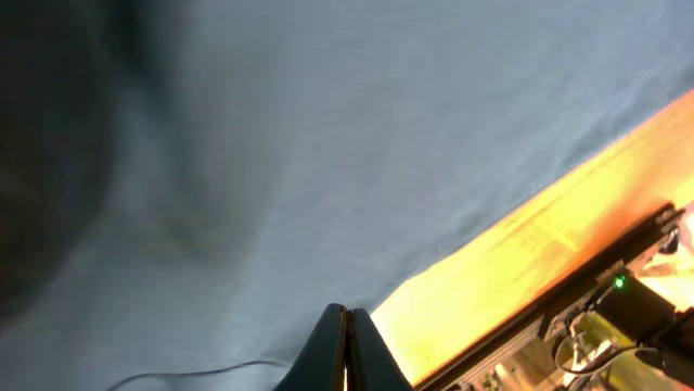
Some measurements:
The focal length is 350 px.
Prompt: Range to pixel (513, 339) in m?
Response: 0.41 m

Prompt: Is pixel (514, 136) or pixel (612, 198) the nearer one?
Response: pixel (514, 136)

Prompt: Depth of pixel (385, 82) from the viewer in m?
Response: 0.14 m

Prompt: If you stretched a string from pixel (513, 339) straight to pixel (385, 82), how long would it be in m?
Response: 0.39 m

